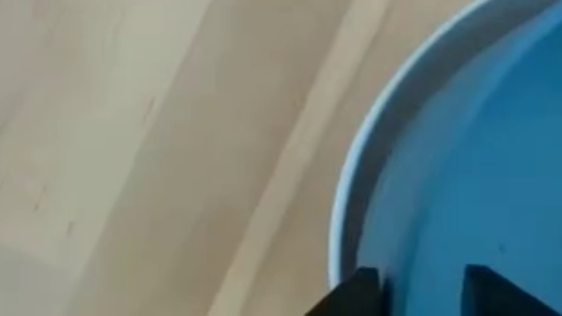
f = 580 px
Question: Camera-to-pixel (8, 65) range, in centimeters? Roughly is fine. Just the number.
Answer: 22

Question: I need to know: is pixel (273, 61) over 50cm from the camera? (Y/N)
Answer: N

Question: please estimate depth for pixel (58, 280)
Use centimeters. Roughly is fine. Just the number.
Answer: 22

